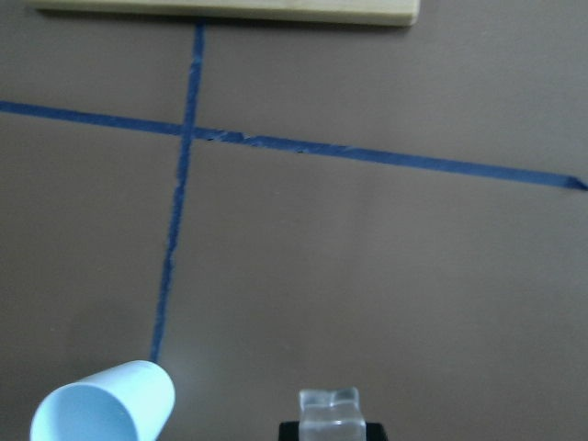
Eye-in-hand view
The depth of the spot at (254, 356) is 13.8 inches.
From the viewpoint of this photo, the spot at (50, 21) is 14.6 inches away.
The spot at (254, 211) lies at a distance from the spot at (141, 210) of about 3.8 inches.
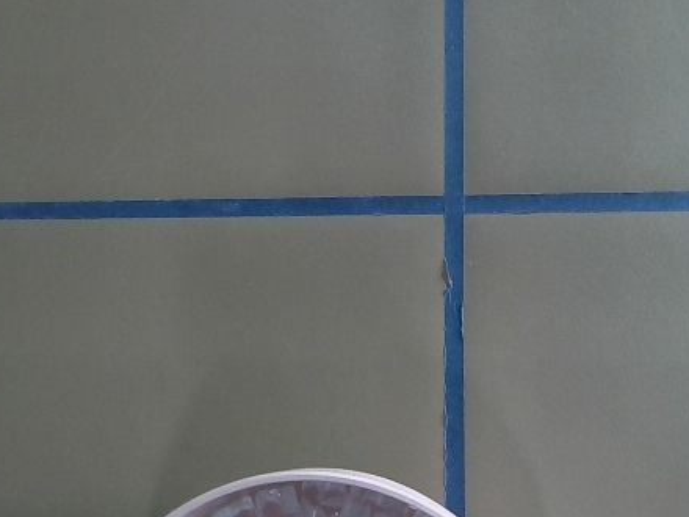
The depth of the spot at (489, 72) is 15.0 inches.
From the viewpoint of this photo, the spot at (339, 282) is 15.3 inches away.
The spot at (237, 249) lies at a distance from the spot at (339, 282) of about 2.3 inches.
